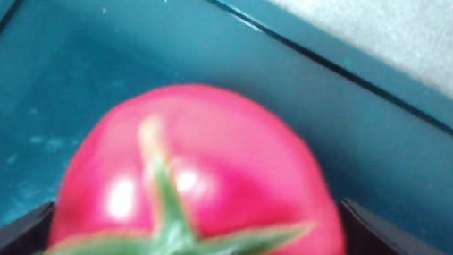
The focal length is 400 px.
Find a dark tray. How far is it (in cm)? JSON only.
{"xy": [98, 15], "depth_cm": 16.1}
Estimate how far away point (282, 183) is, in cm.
7.8
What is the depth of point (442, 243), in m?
0.14
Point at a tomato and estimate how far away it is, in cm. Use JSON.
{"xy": [196, 223], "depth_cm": 8.0}
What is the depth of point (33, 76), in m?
0.16
